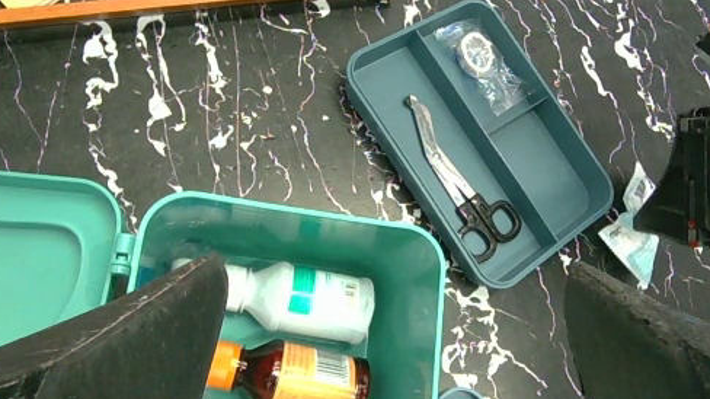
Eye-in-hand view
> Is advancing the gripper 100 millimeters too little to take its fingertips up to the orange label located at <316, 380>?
No.
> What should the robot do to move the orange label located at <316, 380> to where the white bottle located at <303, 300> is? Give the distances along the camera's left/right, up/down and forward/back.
Left: 9 millimeters, up: 48 millimeters, forward: 9 millimeters.
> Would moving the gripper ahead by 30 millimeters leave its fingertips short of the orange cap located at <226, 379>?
Yes.
